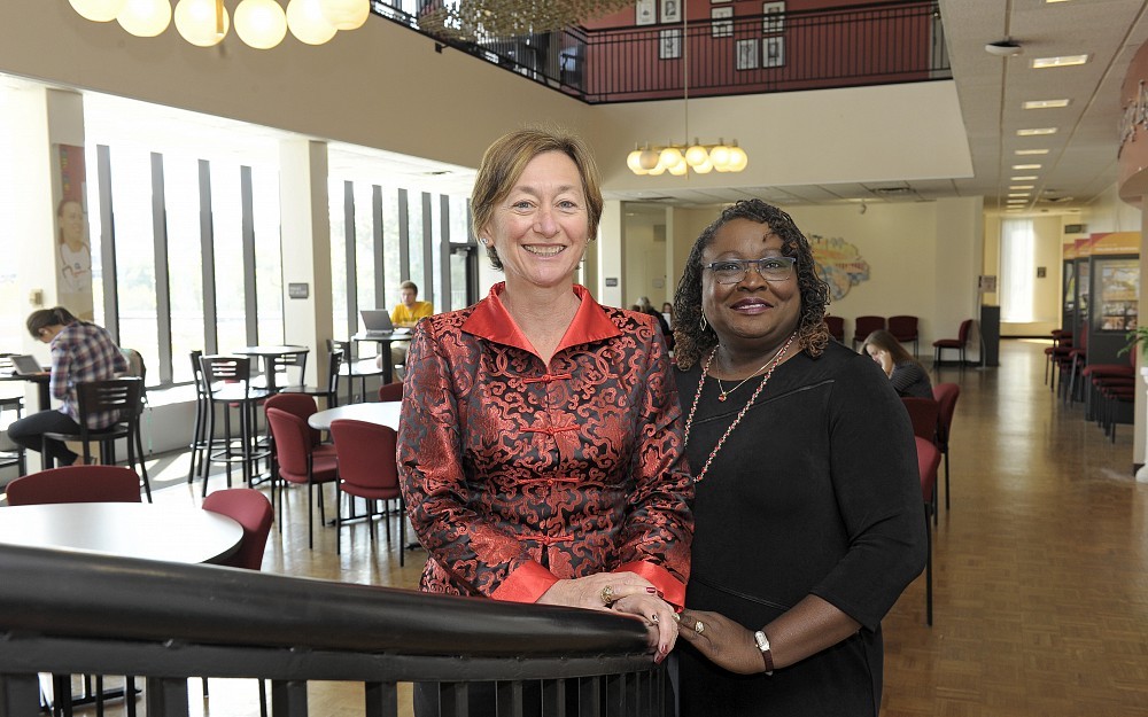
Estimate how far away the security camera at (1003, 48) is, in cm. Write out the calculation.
Opposite edges: (985, 50), (1021, 45)
Physical size ≈ 23.9 cm
Size in pixels = √((1021 - 985)² + (50 - 45)²) = 36 px
Focal length ≈ 970 px
Distance from the camera = focal length × physical size / size in pixels = 970 × 23.9 / 36 = 644.0 cm
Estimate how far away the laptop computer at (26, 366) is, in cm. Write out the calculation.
Opposite edges: (7, 357), (45, 371)
Physical size ≈ 30.9 cm
Size in pixels = √((45 - 7)² + (371 - 357)²) = 40 px
Distance from the camera = focal length × physical size / size in pixels = 970 × 30.9 / 40 = 749.3 cm
